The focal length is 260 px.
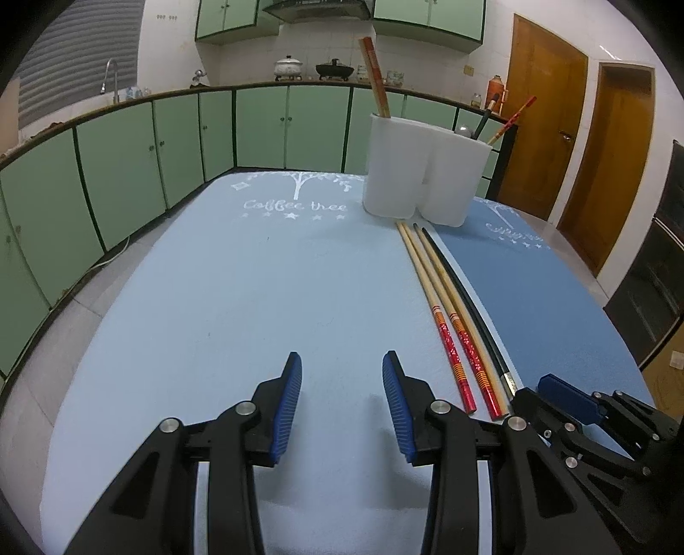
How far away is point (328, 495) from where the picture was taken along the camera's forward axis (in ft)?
0.316

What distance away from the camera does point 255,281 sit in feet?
0.667

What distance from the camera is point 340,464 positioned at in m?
0.109

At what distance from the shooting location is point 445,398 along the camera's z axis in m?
0.141

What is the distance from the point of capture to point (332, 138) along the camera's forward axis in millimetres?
1672

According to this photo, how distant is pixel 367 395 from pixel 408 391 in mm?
58

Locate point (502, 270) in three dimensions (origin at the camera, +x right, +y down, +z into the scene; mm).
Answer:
(184, -23, 259)

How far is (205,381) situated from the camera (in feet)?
0.440

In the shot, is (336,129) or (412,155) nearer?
(412,155)

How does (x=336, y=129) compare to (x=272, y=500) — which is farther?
(x=336, y=129)

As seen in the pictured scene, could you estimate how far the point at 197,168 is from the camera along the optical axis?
146.0cm

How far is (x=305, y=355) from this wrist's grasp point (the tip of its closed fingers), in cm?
3.6

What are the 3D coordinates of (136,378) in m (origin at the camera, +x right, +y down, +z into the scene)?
(-0.133, 0.057, 0.124)

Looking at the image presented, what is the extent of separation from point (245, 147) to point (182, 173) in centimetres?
68.7

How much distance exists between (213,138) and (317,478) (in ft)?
6.811

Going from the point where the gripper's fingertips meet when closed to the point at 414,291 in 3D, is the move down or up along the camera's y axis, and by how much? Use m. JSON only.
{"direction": "up", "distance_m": 0.034}

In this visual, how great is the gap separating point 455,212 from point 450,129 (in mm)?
1616

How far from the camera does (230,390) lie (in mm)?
133

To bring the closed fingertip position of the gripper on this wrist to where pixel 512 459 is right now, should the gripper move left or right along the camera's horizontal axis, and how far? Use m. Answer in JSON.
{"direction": "right", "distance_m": 0.047}

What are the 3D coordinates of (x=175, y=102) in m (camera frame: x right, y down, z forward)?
(-0.974, -1.100, 0.994)

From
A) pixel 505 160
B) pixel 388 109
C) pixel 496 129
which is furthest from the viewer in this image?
pixel 505 160

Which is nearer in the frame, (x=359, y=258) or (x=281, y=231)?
(x=359, y=258)

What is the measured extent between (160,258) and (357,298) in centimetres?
19.7

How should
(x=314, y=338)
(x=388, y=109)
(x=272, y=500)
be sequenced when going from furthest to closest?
(x=388, y=109), (x=314, y=338), (x=272, y=500)

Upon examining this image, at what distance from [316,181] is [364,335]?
29.4 cm

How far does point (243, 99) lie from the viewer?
1.530 metres

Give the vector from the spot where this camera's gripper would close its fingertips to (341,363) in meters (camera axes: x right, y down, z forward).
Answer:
(0.000, 0.010, 0.025)
